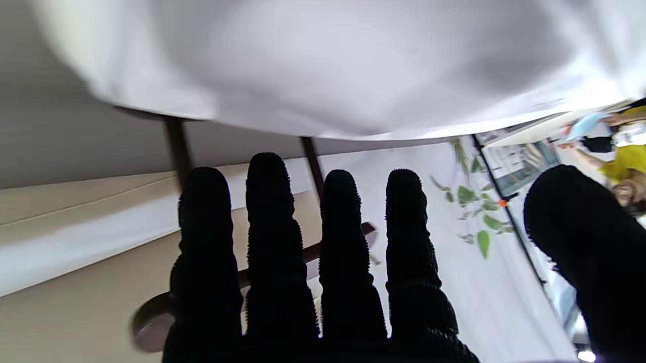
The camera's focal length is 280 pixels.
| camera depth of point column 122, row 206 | 375 millimetres |
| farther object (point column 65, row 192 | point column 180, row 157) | Point column 65, row 192 |
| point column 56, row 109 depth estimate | 205 millimetres |
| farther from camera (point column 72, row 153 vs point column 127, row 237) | Point column 127, row 237 |
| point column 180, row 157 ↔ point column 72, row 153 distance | 145 millimetres |
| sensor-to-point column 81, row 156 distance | 280 millimetres |
